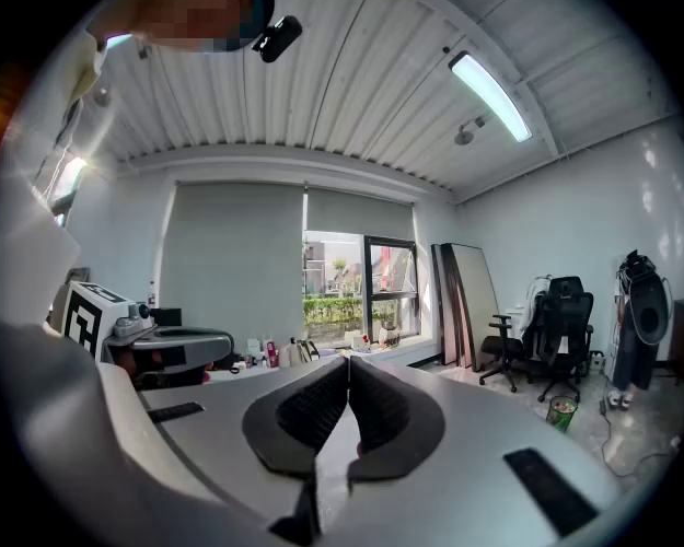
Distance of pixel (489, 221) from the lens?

2229mm

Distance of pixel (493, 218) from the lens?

2170mm

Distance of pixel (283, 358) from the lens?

1592mm

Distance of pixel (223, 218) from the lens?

1766mm

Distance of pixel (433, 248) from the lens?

2367mm

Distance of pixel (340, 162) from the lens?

1970mm

